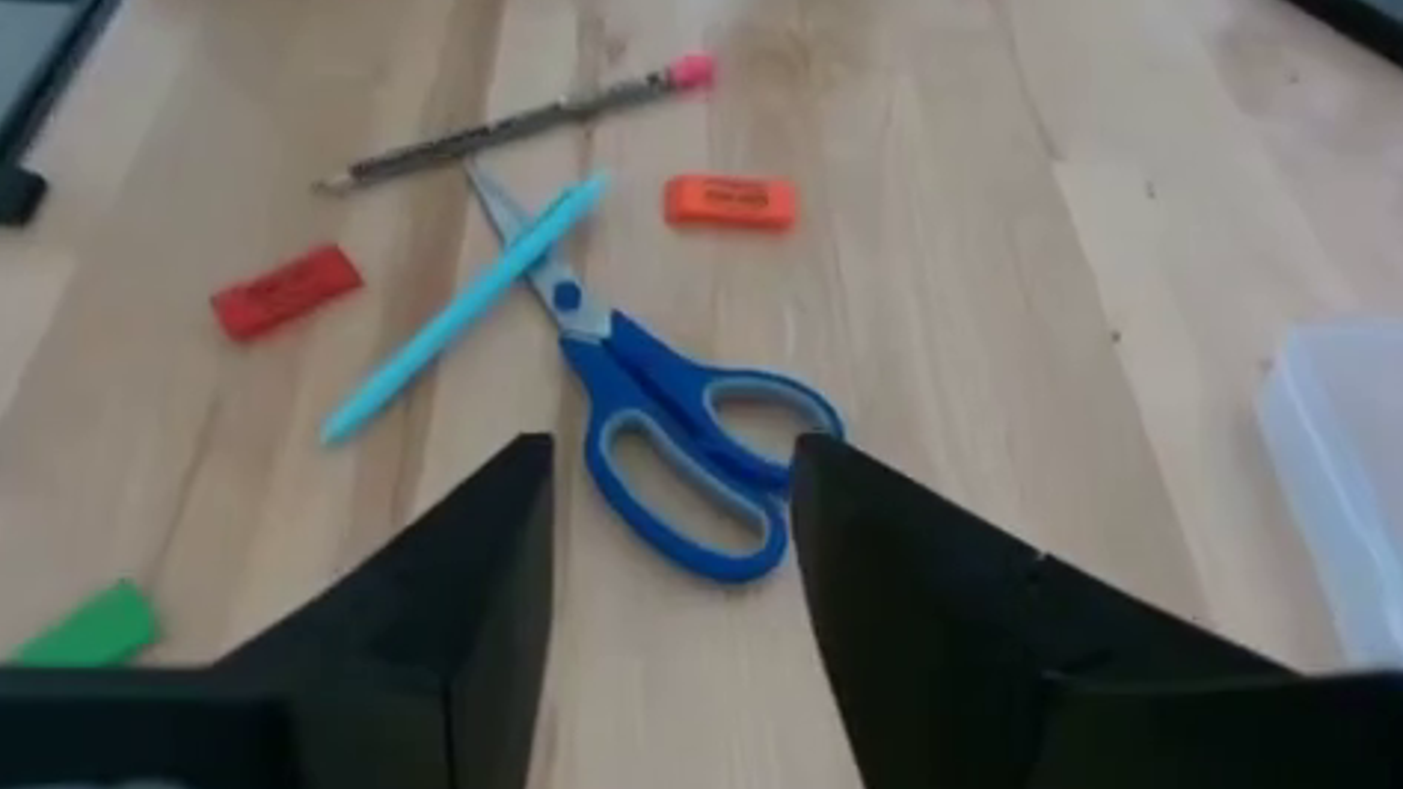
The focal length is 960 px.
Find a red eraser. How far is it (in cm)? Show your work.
Location: (256, 304)
Endpoints: (219, 322), (348, 261)
Apparent size = sqrt((348 - 219)^2 + (322 - 261)^2) = 143 px
Physical size ≈ 4.9 cm
Depth = focal length * physical size / apparent size = 960 * 4.9 / 143 = 32.9 cm
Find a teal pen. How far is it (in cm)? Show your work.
Location: (579, 197)
Endpoints: (322, 444), (603, 176)
Apparent size = sqrt((603 - 322)^2 + (444 - 176)^2) = 388 px
Physical size ≈ 14.1 cm
Depth = focal length * physical size / apparent size = 960 * 14.1 / 388 = 34.9 cm
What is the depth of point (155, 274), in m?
0.349
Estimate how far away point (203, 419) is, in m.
0.310
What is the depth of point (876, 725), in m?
0.083
